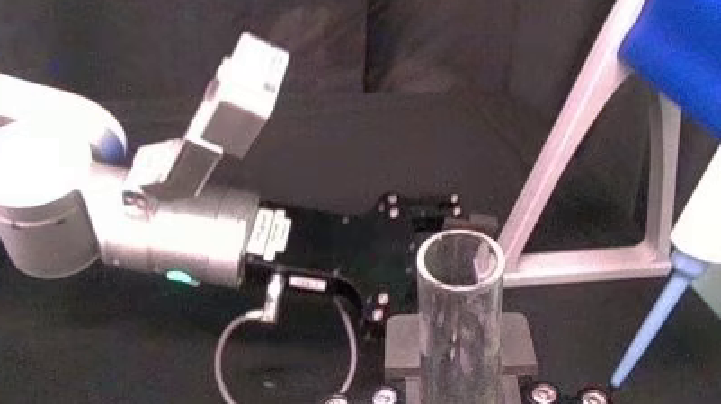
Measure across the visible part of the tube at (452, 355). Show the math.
Physical span ≈ 1.5 cm
Edge pixels: (421, 355), (498, 355)
Apparent span = 498 − 421 = 77 px
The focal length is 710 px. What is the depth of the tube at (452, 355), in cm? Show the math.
Depth = focal length × physical span / apparent span = 710 × 1.5 / 77 = 13.8 cm
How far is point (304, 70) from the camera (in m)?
0.84
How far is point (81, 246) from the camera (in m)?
0.40
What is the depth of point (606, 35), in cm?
50.0
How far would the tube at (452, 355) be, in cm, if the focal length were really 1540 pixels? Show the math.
Depth = focal length × physical span / apparent span = 1540 × 1.5 / 77 = 30.0 cm
